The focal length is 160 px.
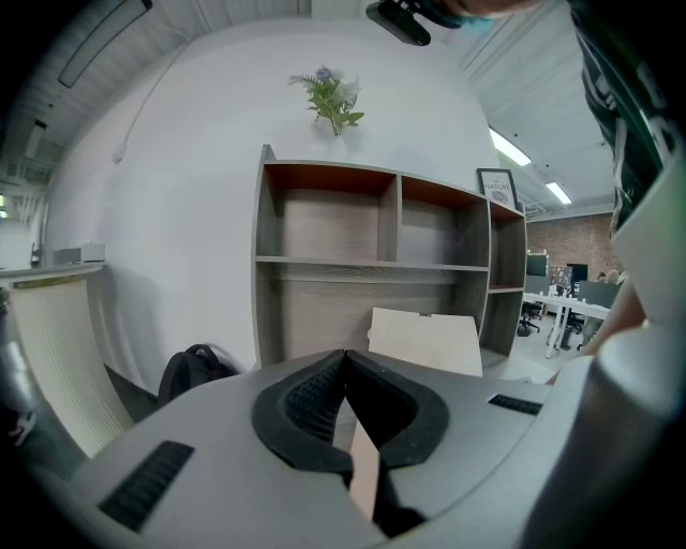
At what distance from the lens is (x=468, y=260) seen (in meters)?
0.475

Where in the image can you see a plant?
[327, 97]

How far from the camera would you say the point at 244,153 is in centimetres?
41.7

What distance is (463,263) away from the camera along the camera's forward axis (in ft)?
1.640

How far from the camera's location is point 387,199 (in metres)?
0.409

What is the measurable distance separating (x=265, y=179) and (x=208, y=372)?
0.542m

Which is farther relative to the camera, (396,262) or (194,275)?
(194,275)

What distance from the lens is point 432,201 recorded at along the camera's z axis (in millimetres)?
475

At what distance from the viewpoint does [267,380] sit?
0.068 meters

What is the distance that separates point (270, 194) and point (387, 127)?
0.489 m

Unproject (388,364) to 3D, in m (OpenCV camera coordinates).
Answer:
(0.026, 0.054, 0.086)

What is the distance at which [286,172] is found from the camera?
34.7cm

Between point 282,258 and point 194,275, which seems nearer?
point 282,258

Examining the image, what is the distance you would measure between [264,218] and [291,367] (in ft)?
1.198

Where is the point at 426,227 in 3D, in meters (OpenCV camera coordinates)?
(0.278, -0.154, 0.504)

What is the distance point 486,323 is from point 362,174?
0.773 meters

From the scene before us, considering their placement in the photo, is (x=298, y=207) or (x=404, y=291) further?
(x=404, y=291)

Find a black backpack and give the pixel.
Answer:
(194, 370)

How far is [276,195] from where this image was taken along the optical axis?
0.416 m
